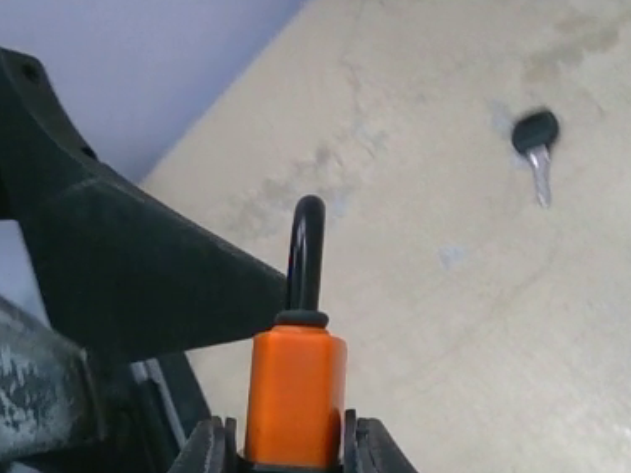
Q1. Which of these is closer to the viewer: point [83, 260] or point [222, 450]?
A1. point [222, 450]

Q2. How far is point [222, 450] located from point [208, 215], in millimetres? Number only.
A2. 485

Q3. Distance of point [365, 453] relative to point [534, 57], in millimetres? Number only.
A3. 392

